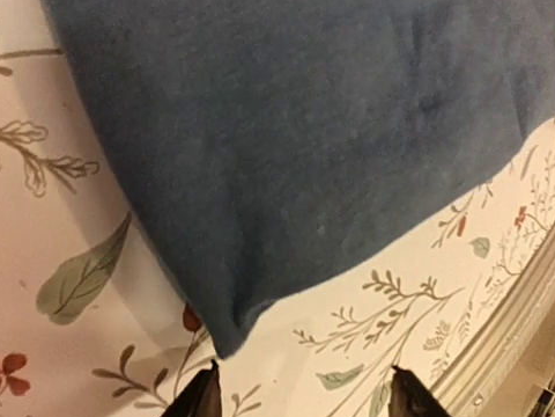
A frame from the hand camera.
Euclidean distance, fingertips → the navy fabric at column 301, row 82?
[A] 4 centimetres
[B] 1 centimetre
[C] 2 centimetres
[D] 8 centimetres
-> [D] 8 centimetres
